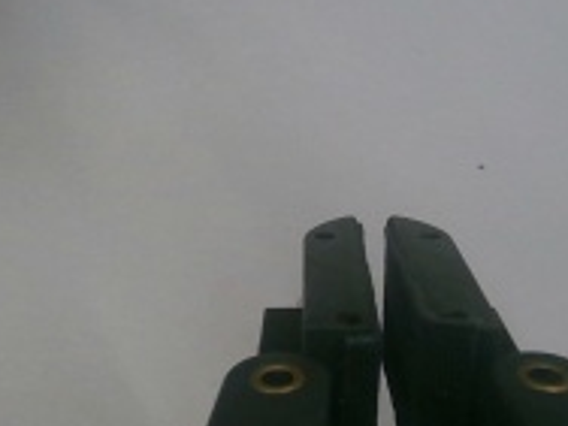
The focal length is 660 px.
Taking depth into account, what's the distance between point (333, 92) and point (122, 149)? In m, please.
~0.082 meters.
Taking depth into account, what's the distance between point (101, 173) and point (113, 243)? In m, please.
~0.028 meters.
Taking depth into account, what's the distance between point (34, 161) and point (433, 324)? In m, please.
~0.185 meters.
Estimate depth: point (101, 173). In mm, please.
~223 millimeters.
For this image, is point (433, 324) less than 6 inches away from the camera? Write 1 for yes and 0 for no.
1
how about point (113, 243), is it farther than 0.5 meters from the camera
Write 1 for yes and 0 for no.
0
